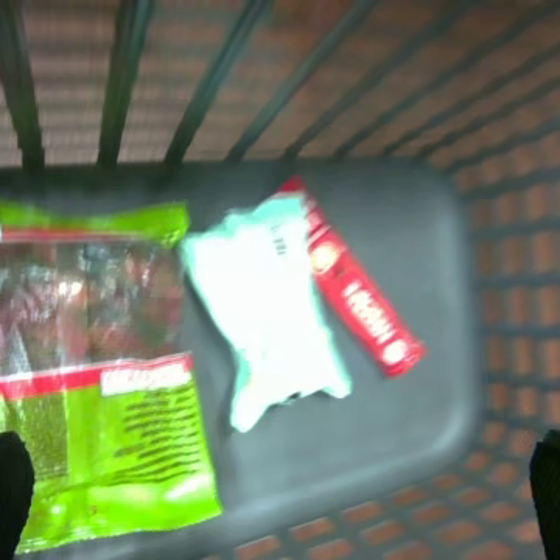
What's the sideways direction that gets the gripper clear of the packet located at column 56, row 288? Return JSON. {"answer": "right"}
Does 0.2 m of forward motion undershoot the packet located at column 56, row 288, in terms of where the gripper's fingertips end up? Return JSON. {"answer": false}
